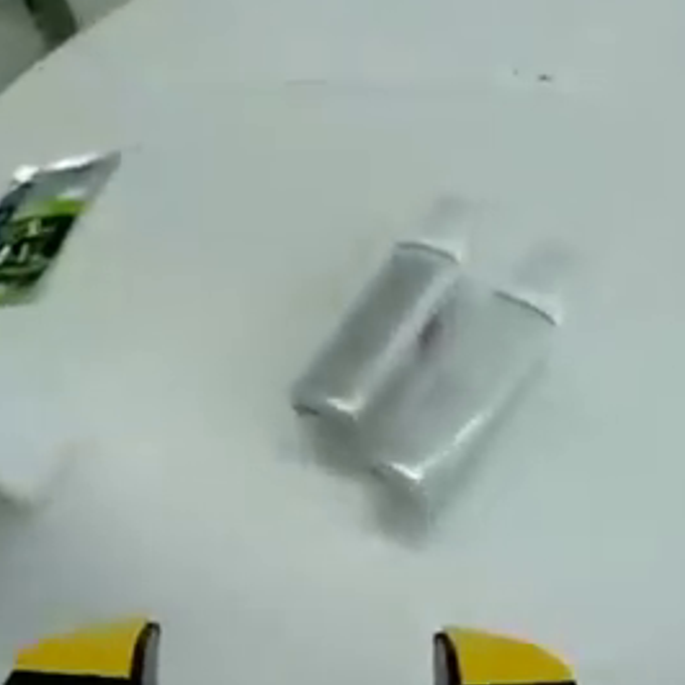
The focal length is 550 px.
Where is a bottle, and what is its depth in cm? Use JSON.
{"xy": [374, 343], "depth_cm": 18.8}
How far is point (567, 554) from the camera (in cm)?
15.4
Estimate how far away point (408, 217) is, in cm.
26.1
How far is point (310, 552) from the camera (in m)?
0.179
